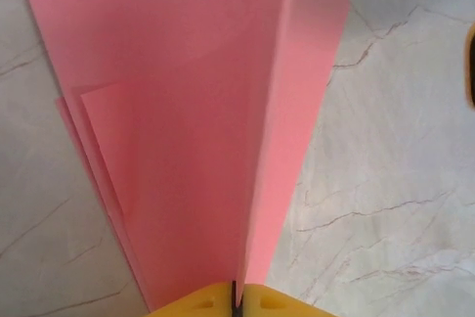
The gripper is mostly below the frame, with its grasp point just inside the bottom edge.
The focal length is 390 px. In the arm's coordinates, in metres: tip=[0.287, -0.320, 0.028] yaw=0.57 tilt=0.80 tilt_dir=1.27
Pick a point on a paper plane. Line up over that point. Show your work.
Paper plane: pixel (183, 101)
Going straight down, the gripper lands at: (215, 296)
Error right in the image ≈ -0.011 m
Error up in the image ≈ 0.050 m
Image right, in the arm's axes = (cos(yaw), sin(yaw)) = (cos(0.57), sin(0.57)) = (0.842, 0.540)
Image up, in the arm's axes = (-sin(yaw), cos(yaw)) = (-0.540, 0.842)
Move = error right · image right + error up · image up = -0.011 · (0.842, 0.540) + 0.050 · (-0.540, 0.842) = (-0.036, 0.036) m
Target = tip + move = (0.287, -0.320) + (-0.036, 0.036) = (0.251, -0.284) m
Distance to move = √((-0.036)² + 0.036²) = 0.051 m
Lined up before the move (within 0.02 m)? 0.051 ≥ 0.02, so no
